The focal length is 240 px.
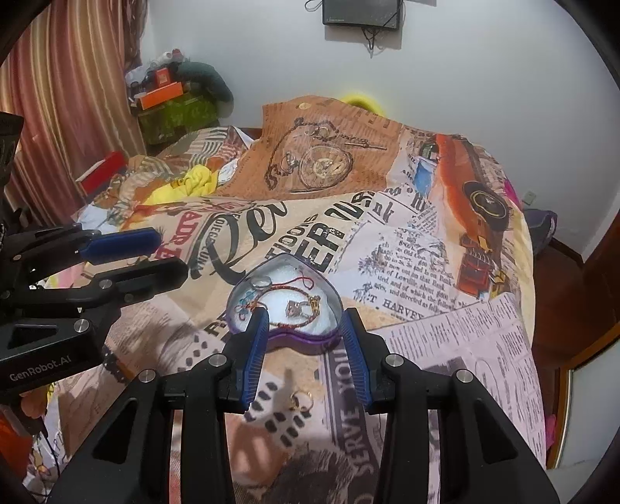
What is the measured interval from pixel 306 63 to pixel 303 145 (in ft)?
3.213

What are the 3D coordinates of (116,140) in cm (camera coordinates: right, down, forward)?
(-133.7, -82.8, 117.8)

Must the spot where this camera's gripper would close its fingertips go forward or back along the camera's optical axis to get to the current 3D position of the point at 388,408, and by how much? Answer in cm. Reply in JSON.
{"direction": "back", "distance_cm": 6.9}

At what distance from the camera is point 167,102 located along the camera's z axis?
1.062m

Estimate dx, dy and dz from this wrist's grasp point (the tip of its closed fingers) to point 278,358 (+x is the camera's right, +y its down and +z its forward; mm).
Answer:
(-22, 52, 66)

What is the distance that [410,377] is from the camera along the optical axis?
0.065 metres

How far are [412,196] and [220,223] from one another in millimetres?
319

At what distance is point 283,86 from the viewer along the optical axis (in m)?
1.208

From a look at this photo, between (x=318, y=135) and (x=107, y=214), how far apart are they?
28.40 inches

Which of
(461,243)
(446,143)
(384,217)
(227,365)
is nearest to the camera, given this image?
(227,365)

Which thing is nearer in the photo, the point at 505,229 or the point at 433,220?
the point at 433,220

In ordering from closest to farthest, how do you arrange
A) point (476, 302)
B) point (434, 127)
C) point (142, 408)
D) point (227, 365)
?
point (142, 408)
point (227, 365)
point (476, 302)
point (434, 127)

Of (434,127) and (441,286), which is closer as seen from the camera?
(441,286)

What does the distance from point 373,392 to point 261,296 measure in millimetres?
165

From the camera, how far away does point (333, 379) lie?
0.599ft

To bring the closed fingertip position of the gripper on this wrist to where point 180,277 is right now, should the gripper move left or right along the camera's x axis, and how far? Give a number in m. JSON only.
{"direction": "left", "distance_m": 0.069}

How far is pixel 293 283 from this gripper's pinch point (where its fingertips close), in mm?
107

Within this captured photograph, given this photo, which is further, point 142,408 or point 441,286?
point 441,286

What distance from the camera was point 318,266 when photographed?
27.9cm

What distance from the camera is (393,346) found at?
0.663 ft

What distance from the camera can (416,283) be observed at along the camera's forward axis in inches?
9.86

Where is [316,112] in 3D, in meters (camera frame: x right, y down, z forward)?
(0.037, -0.382, 0.556)

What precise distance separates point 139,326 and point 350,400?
0.720 ft

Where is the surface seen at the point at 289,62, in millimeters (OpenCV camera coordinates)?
(-74, -1140, 1071)

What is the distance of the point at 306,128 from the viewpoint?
0.543 m

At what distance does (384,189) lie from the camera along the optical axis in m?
0.404

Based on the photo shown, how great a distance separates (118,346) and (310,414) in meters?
0.207
